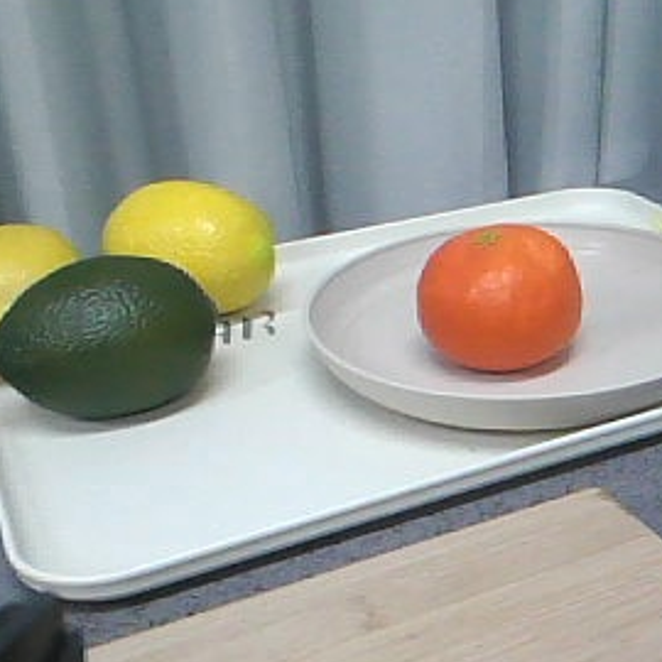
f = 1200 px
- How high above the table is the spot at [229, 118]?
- about 0.073 m
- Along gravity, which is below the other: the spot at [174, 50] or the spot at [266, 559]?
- the spot at [266, 559]
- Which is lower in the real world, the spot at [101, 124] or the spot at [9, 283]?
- the spot at [9, 283]
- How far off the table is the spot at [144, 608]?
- about 0.000 m
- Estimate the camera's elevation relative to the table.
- about 0.235 m
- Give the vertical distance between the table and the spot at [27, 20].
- about 0.130 m
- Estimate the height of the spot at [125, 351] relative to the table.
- about 0.040 m
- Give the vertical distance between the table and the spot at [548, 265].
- about 0.054 m
